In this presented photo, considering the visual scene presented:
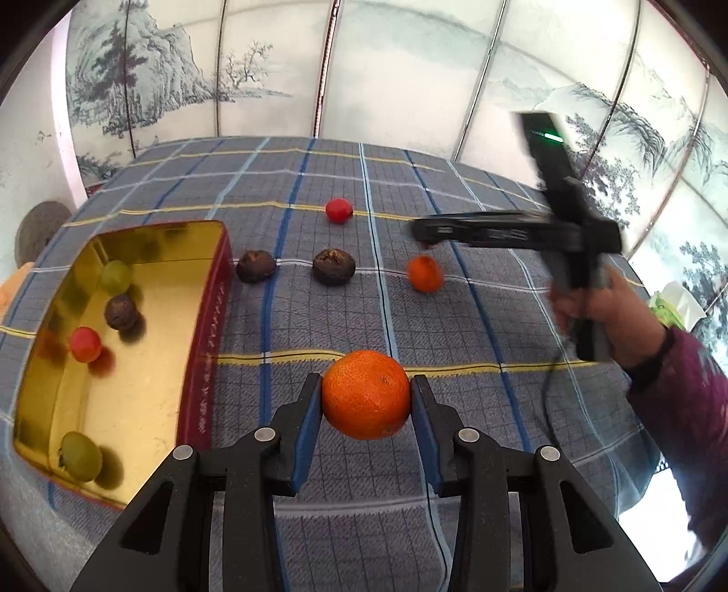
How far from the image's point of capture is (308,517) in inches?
5.33

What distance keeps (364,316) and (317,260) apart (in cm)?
6.8

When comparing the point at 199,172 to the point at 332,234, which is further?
the point at 199,172

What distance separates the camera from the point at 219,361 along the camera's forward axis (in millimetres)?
192

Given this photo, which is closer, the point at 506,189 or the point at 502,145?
the point at 506,189

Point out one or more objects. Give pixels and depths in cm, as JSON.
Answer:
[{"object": "toffee tin", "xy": [207, 346], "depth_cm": 17.0}, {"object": "plaid cloth-covered table", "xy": [478, 410], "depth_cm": 20.2}]

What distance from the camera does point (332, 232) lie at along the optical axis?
1.032ft

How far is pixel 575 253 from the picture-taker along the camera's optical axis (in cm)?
14.5

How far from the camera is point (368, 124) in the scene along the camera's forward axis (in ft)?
2.571

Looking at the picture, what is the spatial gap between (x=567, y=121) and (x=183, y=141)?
1204 mm

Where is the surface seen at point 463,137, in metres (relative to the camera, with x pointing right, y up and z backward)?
(0.347, 0.596, -0.805)

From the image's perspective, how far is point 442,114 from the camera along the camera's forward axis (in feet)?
2.463

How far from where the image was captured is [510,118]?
70.4 centimetres

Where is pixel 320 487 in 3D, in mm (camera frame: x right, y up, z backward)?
(-29, -114, -150)

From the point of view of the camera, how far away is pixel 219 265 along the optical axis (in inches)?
7.86

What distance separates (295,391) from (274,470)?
13.0 cm

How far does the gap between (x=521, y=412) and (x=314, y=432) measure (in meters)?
0.198

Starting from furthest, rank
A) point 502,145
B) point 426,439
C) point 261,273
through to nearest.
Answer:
point 502,145, point 261,273, point 426,439
